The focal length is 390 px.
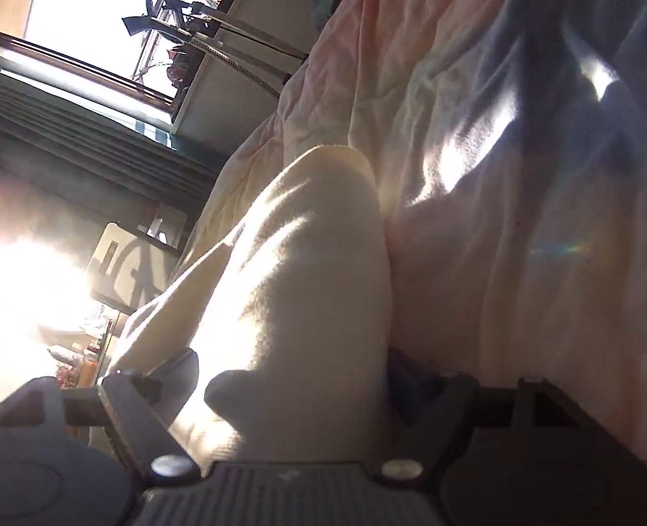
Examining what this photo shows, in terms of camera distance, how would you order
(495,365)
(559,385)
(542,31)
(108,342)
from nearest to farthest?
(559,385) < (495,365) < (542,31) < (108,342)

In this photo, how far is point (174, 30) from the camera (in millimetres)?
1048

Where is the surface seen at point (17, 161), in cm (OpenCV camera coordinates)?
(-163.1, -55.4, 156.6)

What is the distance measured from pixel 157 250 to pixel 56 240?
2.544ft

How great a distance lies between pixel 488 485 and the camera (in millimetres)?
51

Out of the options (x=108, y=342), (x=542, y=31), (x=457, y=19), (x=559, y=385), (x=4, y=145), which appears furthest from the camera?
(x=4, y=145)

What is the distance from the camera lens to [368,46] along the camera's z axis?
13.28 inches

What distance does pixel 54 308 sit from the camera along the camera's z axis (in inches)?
58.00

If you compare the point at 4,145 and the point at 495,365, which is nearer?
the point at 495,365

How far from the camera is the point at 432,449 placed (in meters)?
0.063

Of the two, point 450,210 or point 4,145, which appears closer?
point 450,210

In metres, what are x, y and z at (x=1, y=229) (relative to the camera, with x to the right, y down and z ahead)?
(-1.649, -0.175, 1.499)

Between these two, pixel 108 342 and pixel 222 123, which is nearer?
pixel 108 342

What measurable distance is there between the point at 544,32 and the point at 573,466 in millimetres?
190

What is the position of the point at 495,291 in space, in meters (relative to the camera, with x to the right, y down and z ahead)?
(0.064, 0.010, 0.134)

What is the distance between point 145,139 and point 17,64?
0.861 metres

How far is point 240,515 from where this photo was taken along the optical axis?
4.6 centimetres

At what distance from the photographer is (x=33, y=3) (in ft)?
3.971

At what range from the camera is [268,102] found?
5.165 ft

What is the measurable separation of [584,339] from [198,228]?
1.846ft

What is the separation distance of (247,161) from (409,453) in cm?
47.4

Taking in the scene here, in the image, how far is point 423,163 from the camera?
0.710 feet
